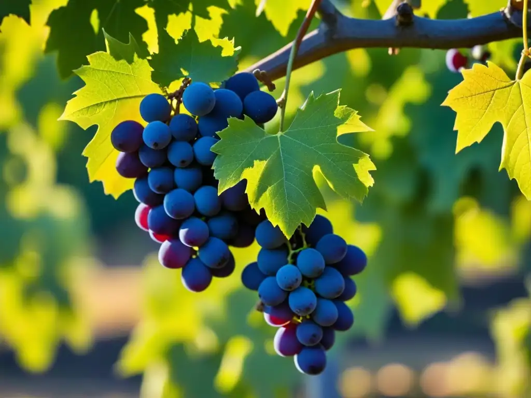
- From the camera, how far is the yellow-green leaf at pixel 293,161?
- approx. 47 cm
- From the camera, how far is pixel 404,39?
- approx. 53 cm
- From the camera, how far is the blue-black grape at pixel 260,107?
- approx. 49 cm
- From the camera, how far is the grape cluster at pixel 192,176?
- approx. 49 cm
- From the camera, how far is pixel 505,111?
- approx. 48 cm
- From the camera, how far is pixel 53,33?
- approx. 58 cm
